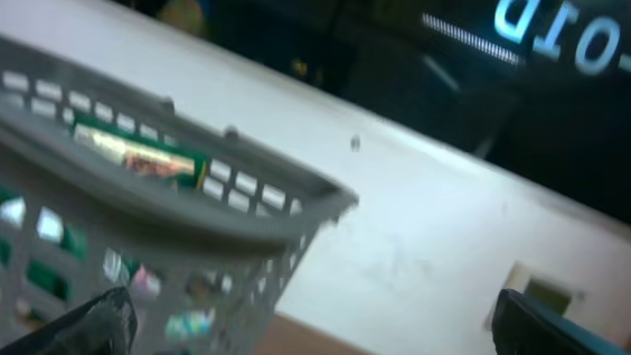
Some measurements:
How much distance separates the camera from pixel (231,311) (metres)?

Seen from the camera, pixel (231,311) lies at a depth of 0.205 m.

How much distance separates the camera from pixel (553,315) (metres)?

Seen from the camera, pixel (553,315) lies at a depth of 0.076 m.

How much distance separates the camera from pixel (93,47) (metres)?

Seen from the camera, pixel (93,47) lies at a depth of 0.632 m.

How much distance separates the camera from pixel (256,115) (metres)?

Seen from the camera, pixel (256,115) lies at a depth of 0.627 m.

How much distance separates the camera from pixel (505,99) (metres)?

Seen from the camera, pixel (505,99) lies at a depth of 0.626 m.

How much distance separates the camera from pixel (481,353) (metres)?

Seen from the camera, pixel (481,353) lies at a depth of 0.647 m.

